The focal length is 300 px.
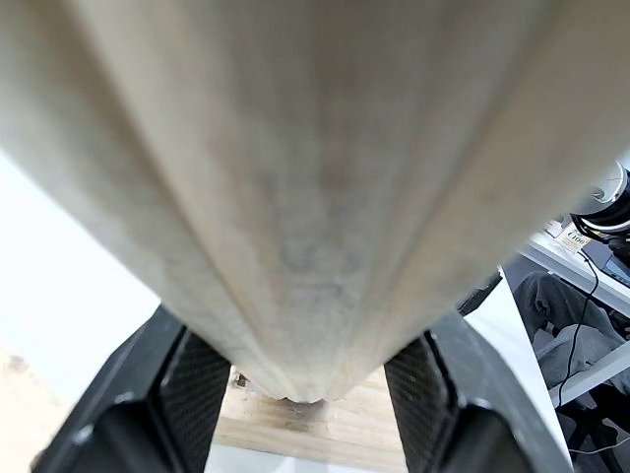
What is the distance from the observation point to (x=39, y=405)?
13.9 cm

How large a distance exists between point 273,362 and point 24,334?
0.171 meters

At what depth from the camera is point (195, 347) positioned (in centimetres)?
6.4

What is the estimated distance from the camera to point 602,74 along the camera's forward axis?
0.028 metres

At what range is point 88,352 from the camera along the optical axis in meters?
0.167

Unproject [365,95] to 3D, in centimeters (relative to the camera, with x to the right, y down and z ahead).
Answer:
(0.5, -1.5, 2.8)

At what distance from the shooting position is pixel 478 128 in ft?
0.100

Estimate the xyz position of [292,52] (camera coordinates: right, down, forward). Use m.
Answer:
(-0.002, -0.017, 0.026)

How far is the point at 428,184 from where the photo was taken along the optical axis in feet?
0.114

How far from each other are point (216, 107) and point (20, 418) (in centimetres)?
18.4

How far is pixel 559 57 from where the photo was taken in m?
0.027

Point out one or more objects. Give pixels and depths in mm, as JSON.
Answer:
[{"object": "leaning leg", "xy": [296, 197], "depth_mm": 35}]

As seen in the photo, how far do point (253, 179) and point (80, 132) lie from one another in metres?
0.018

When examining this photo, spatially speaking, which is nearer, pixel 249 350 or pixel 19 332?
pixel 249 350

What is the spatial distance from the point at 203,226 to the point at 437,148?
0.030m

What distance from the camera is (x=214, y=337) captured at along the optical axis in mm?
65

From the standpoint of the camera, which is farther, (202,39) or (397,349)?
(397,349)

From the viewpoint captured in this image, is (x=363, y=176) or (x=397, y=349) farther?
(x=397, y=349)
